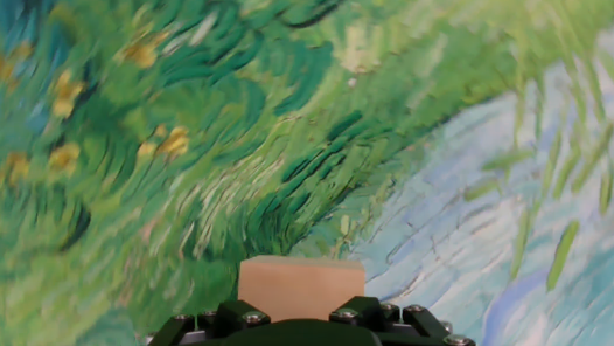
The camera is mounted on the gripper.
distance camera the spot at (85, 251)
(in millimeters)
377 millimeters
What is the distance between the camera and the spot at (39, 117) (millimeters)?
378 millimeters
The spot at (68, 106) is how far from the camera (millimeters)?
378 millimeters
Estimate the camera's range to the spot at (396, 63). (in millimeters)
382 millimeters
